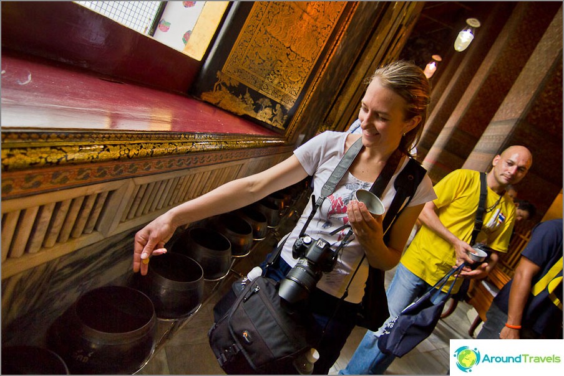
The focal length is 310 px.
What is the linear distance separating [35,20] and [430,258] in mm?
2888

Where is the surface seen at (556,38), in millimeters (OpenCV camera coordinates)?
(4506, -2460, 5098)

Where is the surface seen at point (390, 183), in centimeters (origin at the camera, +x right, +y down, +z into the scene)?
(44, -2, 125)

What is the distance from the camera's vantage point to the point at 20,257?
0.99 meters

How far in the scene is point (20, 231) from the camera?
3.11 ft

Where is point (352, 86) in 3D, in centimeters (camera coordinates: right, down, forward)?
(116, -166, 508)

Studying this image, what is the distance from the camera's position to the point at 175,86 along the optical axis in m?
2.62

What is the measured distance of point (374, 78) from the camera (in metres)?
1.20

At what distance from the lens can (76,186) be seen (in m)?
1.03

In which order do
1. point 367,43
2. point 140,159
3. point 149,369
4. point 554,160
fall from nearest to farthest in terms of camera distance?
point 140,159, point 149,369, point 367,43, point 554,160

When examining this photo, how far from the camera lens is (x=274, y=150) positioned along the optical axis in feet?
10.4

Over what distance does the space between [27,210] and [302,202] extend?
4095 mm

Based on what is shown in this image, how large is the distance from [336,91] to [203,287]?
3.68m

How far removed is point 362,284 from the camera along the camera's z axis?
131 cm

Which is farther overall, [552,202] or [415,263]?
[552,202]

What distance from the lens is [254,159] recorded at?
269 cm

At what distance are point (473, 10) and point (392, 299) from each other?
14.2m

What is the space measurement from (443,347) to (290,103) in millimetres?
3235

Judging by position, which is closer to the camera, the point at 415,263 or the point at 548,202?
the point at 415,263

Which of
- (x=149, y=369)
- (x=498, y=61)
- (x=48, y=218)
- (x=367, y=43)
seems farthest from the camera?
(x=498, y=61)

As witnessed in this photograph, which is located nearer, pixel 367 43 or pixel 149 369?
pixel 149 369

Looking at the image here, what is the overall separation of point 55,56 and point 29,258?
121 centimetres

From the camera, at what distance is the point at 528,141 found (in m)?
5.16
